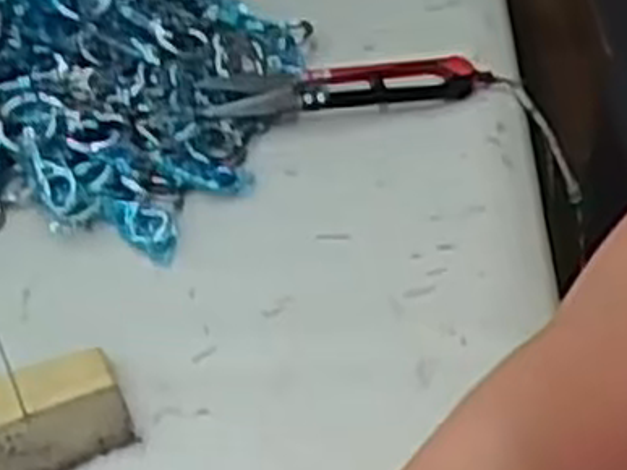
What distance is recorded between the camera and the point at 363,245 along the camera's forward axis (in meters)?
0.412

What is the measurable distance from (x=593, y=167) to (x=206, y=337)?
4.178 feet

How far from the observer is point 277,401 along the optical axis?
0.359m

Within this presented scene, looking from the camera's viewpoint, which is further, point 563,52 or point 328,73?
point 563,52

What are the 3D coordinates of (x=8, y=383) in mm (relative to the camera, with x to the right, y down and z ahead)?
(-86, 42, 357)

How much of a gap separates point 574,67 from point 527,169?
3.452 ft

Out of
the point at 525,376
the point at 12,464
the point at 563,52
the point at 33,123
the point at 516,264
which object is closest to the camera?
the point at 525,376

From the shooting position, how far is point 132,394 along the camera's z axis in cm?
36.5

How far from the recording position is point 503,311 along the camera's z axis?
0.381 metres

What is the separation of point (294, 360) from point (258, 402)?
1.9 centimetres

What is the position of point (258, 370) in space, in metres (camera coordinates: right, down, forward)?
(-0.016, 0.040, 0.370)

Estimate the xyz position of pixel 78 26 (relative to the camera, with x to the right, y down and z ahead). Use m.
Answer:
(-0.091, -0.081, 0.489)

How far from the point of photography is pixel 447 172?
0.442 m

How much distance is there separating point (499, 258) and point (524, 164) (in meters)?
0.054

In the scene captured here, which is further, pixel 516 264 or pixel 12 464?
pixel 516 264

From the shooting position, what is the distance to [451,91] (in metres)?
0.479

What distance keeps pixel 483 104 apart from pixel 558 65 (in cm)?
97.4

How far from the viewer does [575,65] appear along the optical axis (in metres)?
1.441

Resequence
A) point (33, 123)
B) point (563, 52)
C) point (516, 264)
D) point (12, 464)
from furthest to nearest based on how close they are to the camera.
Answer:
point (563, 52), point (33, 123), point (516, 264), point (12, 464)

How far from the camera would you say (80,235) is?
0.427 m

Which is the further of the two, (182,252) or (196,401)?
(182,252)

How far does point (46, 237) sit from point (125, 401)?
0.089 metres

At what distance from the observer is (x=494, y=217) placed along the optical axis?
416 mm
